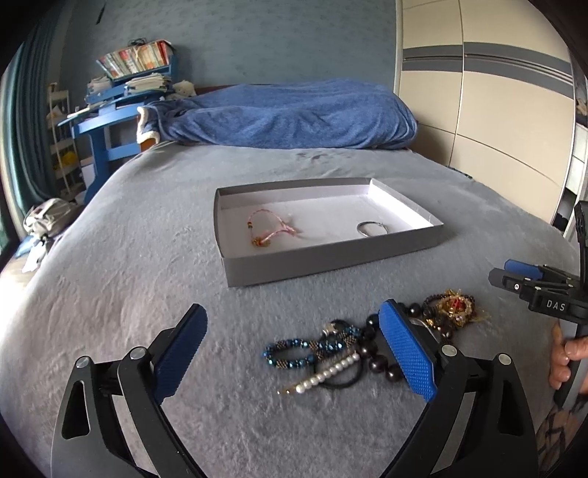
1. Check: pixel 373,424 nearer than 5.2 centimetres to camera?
No
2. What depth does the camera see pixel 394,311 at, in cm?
Roughly 9.8 centimetres
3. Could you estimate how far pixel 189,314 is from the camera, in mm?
Roughly 93 millimetres
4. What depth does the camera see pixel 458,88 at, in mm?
Roughly 1000 millimetres
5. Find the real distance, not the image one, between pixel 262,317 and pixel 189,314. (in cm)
Roughly 10.0 centimetres
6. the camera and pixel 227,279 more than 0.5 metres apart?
No
